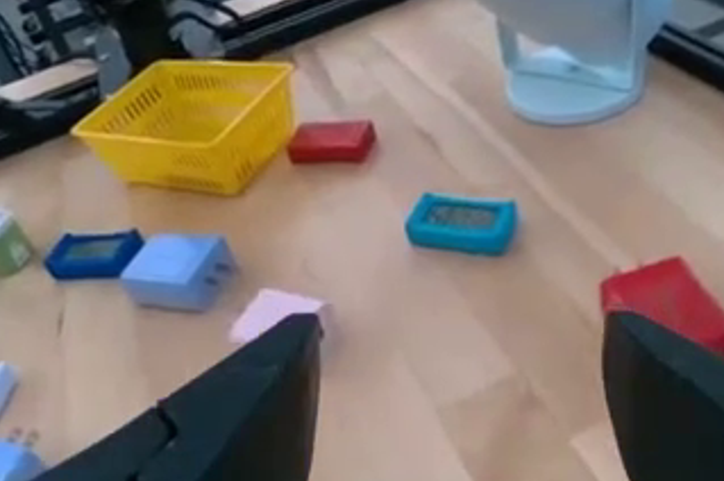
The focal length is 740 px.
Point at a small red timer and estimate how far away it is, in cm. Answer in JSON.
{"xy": [325, 141], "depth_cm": 56.3}
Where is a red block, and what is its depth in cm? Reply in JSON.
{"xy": [659, 291], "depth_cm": 36.3}
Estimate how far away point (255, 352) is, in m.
0.09
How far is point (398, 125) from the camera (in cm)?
58.8
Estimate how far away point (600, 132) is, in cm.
52.0
